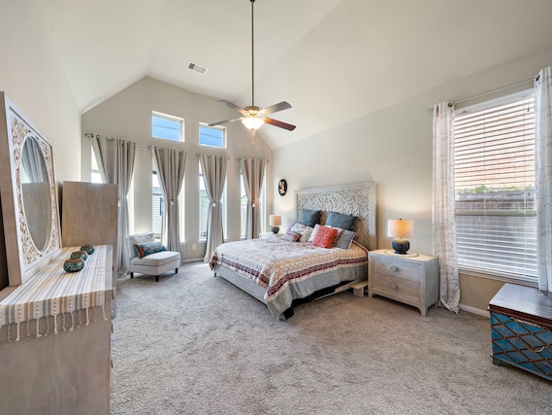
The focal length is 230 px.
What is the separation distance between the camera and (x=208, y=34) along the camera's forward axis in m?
3.37

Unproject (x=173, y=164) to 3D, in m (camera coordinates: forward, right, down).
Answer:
(4.76, -2.16, -0.89)

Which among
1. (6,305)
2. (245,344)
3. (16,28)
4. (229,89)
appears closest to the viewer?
(6,305)

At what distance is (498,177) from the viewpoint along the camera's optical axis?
9.03 feet

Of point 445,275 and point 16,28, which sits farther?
point 445,275

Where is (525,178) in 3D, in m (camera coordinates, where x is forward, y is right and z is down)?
(2.58, 2.62, -0.31)

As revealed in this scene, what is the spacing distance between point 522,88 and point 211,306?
4.27 metres

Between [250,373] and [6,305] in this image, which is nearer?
[6,305]

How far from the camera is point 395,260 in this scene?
10.2 ft

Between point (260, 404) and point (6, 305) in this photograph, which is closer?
point (6, 305)

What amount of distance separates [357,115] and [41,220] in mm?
4376

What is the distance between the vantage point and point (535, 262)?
253 cm

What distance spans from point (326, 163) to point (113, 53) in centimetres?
379

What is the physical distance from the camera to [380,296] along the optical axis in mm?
3376

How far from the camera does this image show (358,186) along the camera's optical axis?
4094 millimetres

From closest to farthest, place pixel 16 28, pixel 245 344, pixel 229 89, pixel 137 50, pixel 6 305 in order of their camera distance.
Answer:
pixel 6 305 < pixel 16 28 < pixel 245 344 < pixel 137 50 < pixel 229 89

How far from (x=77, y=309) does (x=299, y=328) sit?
2019 mm

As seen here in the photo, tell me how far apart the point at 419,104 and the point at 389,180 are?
111 cm

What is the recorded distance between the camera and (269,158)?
6228mm

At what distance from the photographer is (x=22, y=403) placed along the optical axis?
986 mm

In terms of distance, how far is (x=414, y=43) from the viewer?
114 inches

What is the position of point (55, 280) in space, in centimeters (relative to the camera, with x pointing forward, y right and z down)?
(130, -129, 42)

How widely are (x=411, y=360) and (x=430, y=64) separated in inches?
131
